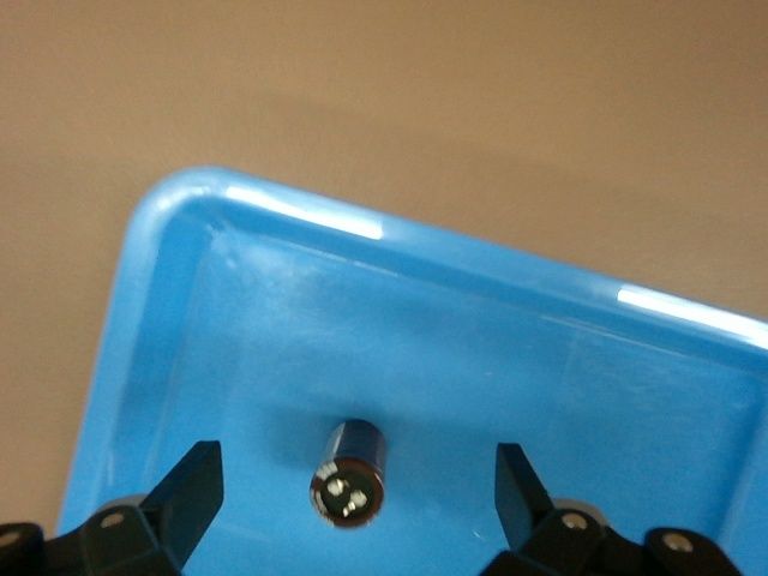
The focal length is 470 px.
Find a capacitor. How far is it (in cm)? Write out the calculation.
Position in the image: (348, 480)
Opposite edges: (321, 461), (383, 486)
Apparent size = sqrt((383 - 321)^2 + (486 - 461)^2) = 67 px
Actual size ≈ 2.6 cm
Depth = focal length * actual size / apparent size = 470 * 2.6 / 67 = 18.2 cm
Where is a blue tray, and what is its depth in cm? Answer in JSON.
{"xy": [279, 312], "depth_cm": 22.5}
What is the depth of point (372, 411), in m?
0.227
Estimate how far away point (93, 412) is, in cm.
20.2
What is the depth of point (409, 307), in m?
0.224
